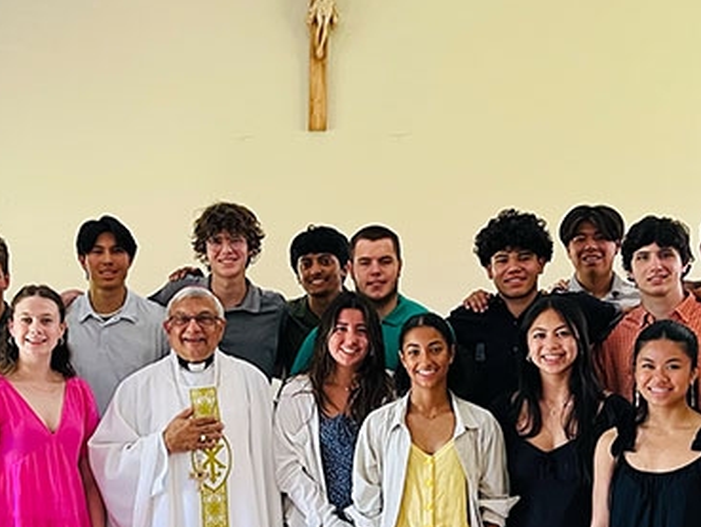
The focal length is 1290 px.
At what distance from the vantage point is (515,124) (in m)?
6.07

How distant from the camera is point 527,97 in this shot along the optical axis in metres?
6.07

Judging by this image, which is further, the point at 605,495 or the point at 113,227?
the point at 113,227

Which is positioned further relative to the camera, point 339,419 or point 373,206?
point 373,206

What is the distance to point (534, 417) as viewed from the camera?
3261 mm

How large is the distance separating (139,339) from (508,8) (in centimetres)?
299

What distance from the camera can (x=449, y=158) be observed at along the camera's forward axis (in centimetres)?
606

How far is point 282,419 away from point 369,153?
9.24 ft

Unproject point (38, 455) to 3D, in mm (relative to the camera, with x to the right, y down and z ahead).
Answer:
(-787, 485, 3189)

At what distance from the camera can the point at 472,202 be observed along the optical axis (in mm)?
6055

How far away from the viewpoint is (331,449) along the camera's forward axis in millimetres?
3363

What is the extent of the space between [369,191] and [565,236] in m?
2.07

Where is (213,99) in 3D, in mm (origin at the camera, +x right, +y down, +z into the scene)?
(-641, -759, 6034)

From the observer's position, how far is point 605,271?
412 centimetres

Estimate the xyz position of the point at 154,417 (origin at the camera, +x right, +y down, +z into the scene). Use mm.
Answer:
(-514, 404, 3351)

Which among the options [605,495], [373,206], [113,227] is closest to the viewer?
[605,495]

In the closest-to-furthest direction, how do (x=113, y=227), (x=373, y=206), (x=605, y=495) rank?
(x=605, y=495) → (x=113, y=227) → (x=373, y=206)

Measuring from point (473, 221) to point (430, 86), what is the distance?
2.13 ft

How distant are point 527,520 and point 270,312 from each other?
3.55 ft

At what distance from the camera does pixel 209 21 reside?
604 centimetres

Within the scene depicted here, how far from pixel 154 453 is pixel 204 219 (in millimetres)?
868

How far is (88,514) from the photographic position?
3344mm

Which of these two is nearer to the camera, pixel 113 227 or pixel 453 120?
pixel 113 227
